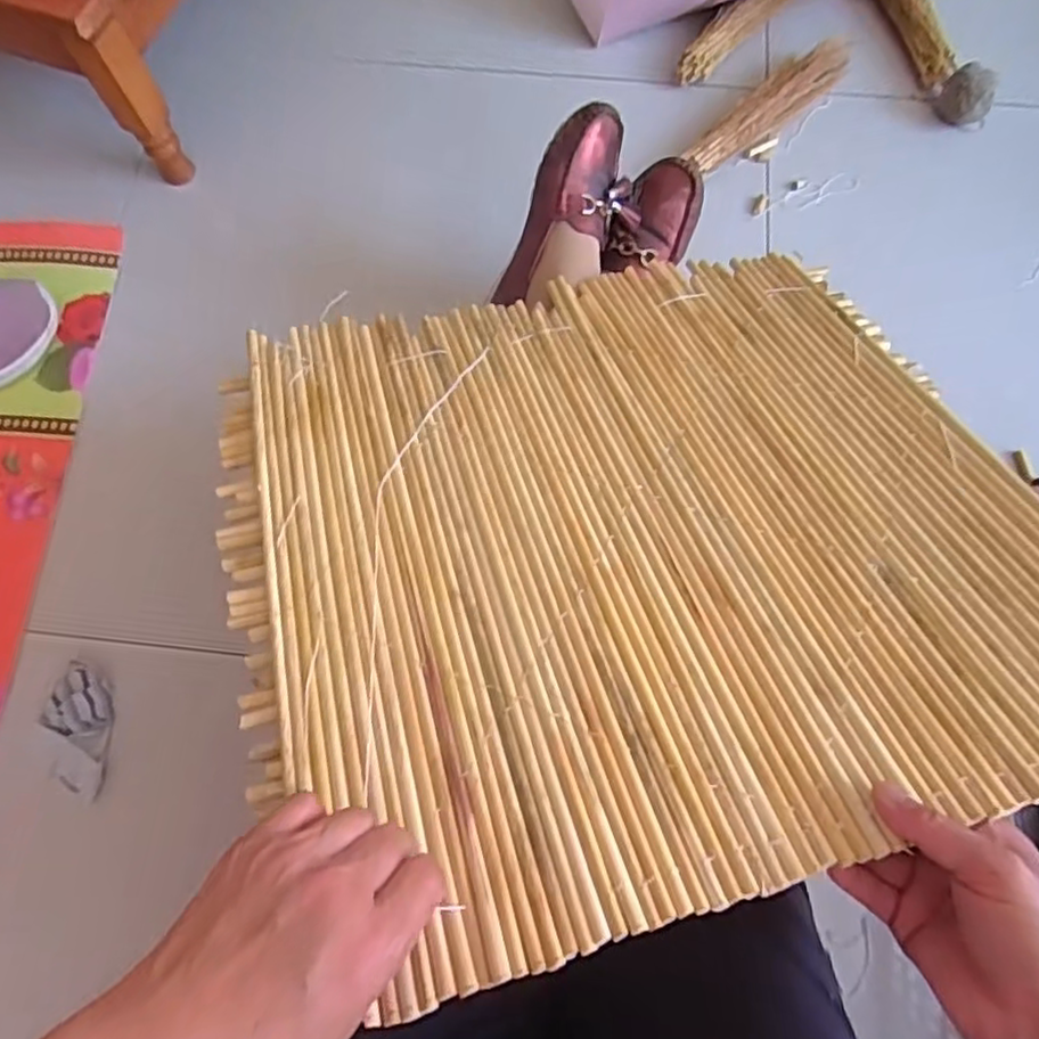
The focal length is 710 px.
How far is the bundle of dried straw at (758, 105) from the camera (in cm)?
88.1
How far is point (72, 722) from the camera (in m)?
0.685
